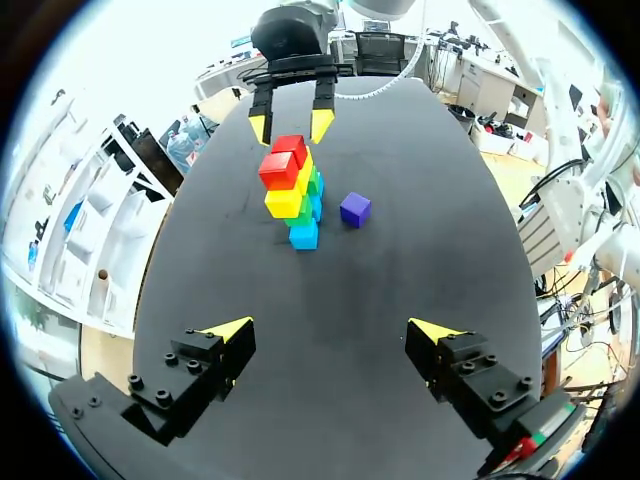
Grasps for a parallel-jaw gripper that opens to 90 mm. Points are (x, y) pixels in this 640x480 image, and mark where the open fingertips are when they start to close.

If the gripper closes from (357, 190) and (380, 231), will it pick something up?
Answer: No

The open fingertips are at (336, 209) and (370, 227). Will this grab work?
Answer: No

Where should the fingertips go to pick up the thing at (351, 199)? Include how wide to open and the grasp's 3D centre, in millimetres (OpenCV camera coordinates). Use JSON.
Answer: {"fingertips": [[345, 194], [367, 236]], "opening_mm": 78, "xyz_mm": [36, -42, 289]}

